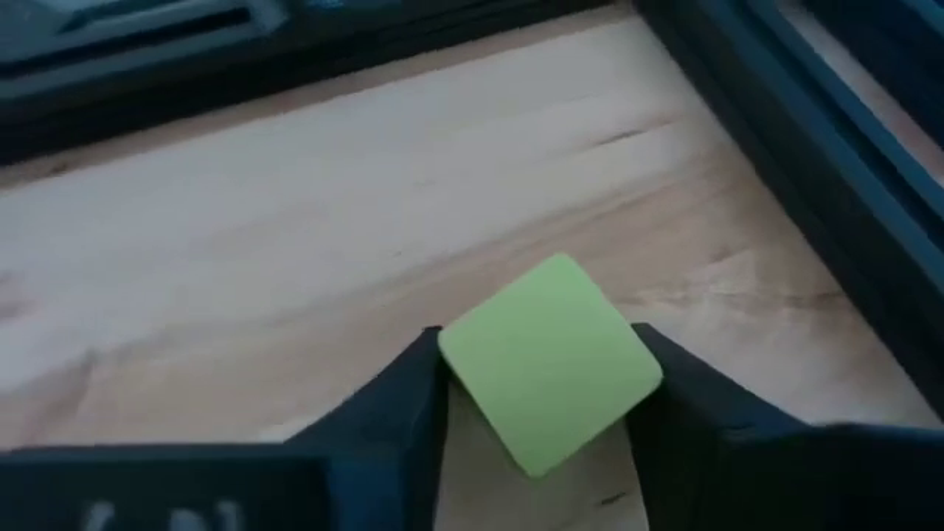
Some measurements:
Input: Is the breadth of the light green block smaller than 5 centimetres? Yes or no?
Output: Yes.
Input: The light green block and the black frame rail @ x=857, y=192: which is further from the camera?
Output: The black frame rail.
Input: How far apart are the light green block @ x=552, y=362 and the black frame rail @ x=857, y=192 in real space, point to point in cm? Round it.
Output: 8 centimetres.
